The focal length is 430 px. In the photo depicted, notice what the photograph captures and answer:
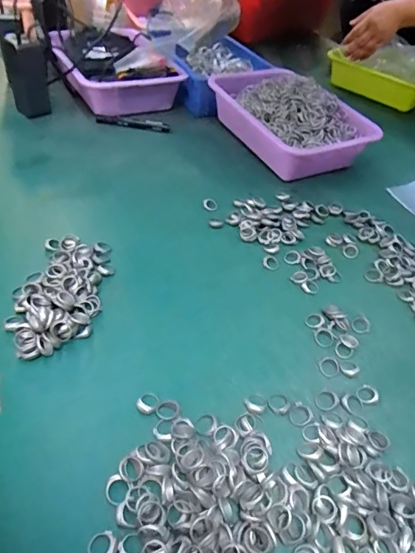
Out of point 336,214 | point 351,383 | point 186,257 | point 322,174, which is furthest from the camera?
point 322,174

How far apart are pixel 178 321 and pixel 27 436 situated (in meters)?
0.199

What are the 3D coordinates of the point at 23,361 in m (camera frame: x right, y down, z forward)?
(-0.193, 0.089, 0.453)

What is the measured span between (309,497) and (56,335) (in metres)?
0.301

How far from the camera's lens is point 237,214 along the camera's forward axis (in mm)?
680

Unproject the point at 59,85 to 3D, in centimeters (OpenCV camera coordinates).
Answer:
(-31.5, -40.7, 92.0)

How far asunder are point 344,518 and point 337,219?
46.4 centimetres

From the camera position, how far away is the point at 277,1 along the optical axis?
1250 mm

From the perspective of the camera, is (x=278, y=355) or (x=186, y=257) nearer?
(x=278, y=355)

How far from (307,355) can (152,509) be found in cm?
23.9

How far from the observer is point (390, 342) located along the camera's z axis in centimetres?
52.8

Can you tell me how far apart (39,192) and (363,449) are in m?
0.597

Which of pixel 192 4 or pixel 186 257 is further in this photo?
pixel 192 4

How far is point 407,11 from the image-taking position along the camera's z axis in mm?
949

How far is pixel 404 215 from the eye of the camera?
740 millimetres

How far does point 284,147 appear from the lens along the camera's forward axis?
72.8 cm

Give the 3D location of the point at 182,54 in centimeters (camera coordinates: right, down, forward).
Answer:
(-5.4, -48.4, 94.1)

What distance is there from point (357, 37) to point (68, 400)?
3.282 ft

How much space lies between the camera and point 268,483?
0.381 meters

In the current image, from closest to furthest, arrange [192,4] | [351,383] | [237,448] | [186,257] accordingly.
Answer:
[237,448], [351,383], [186,257], [192,4]

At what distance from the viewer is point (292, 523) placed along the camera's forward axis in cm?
35.8

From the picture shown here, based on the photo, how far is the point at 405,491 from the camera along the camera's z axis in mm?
393

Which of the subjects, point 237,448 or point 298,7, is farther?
point 298,7
